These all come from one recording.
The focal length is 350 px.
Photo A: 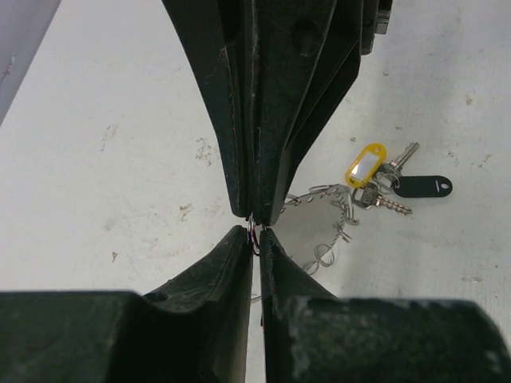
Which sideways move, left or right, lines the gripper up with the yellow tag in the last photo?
Right.
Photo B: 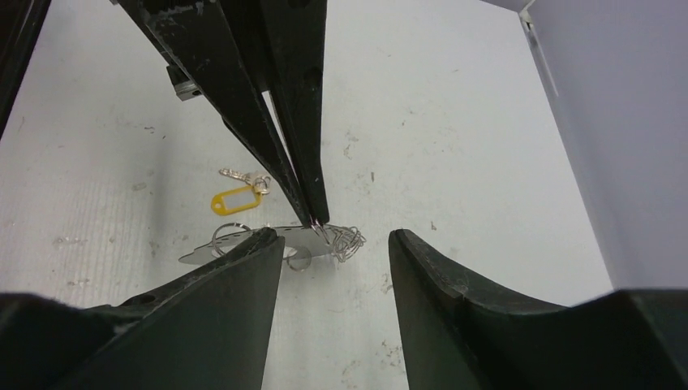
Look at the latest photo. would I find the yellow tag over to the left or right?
Left.
